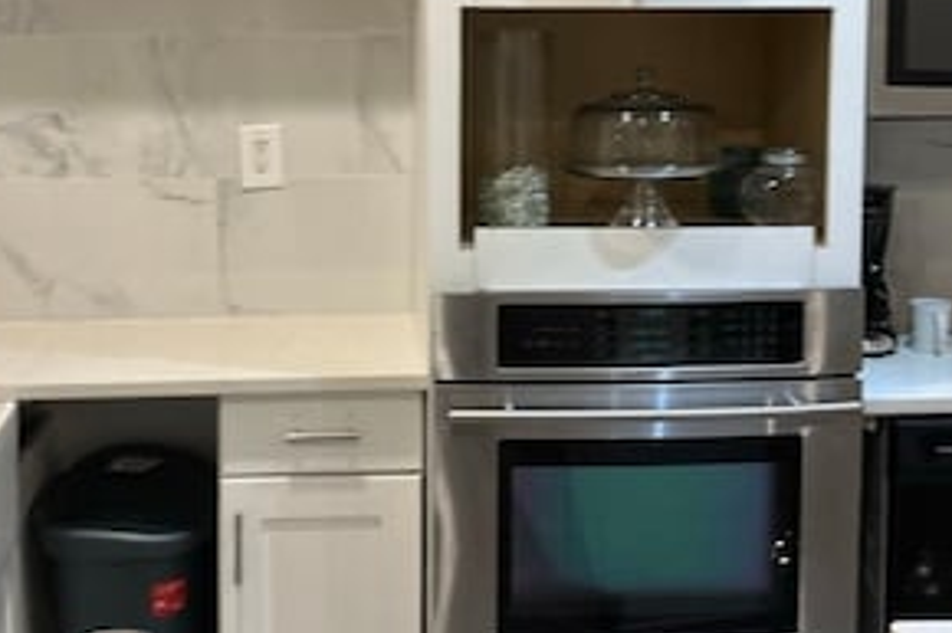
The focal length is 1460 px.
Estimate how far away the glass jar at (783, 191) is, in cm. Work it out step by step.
Edge pixels: (778, 147), (778, 226)
True span ≈ 14.0 cm
Span in pixels = 226 − 147 = 79 px
Distance = focal length × true span ÷ span in pixels = 1460 × 14.0 ÷ 79 = 258.7 cm
